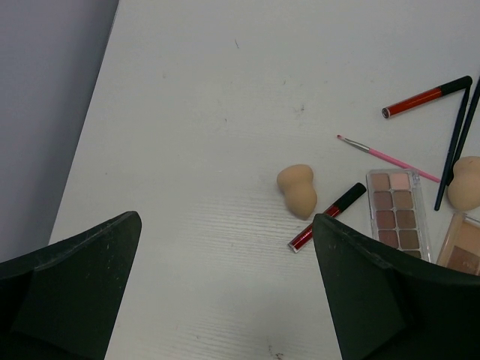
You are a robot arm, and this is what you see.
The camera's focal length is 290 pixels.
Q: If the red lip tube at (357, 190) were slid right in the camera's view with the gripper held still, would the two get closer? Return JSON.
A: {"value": "no"}
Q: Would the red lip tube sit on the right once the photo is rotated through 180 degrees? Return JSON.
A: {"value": "no"}
